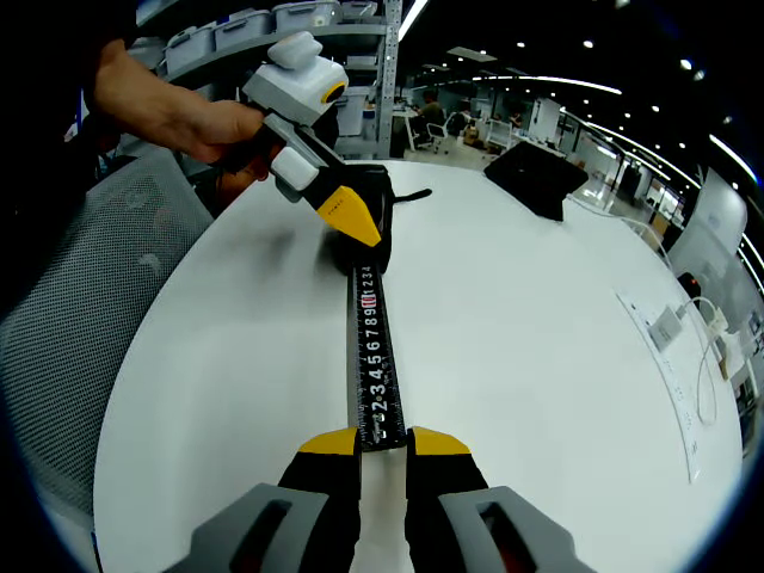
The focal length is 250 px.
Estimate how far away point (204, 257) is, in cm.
23.9
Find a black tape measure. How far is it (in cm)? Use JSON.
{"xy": [377, 396], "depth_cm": 12.3}
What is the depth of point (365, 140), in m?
0.954
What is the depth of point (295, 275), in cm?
22.3
